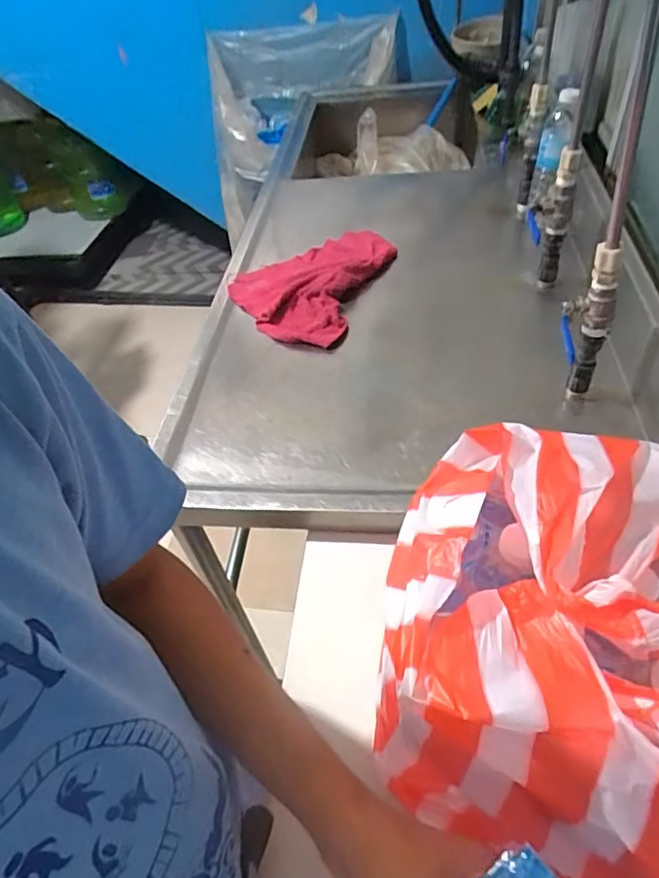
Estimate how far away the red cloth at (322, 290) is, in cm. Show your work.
Endpoints: (242, 310), (397, 248)
Real size ≈ 28.3 cm
Apparent size = √((397 - 242)² + (310 - 248)²) = 167 px
Focal length ≈ 560 px
Depth = focal length × real size / apparent size = 560 × 28.3 / 167 = 94.9 cm
